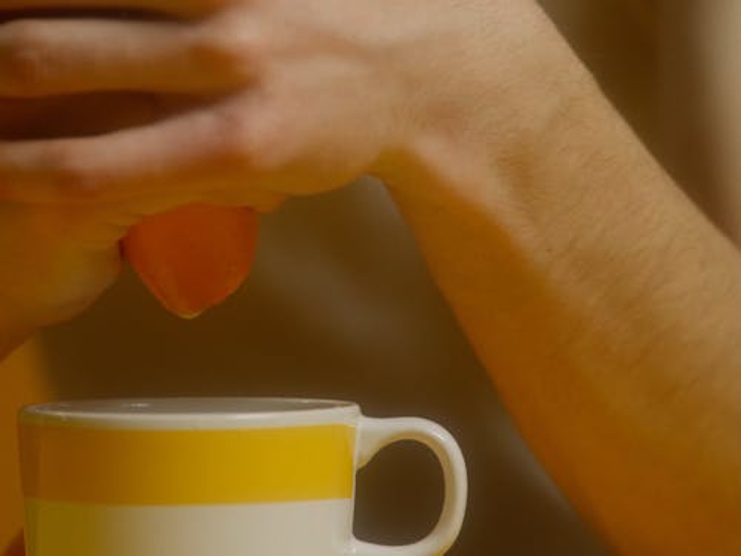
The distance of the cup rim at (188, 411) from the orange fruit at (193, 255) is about 0.04 meters.
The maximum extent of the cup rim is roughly 0.08 meters.
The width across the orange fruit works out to 0.03 meters.
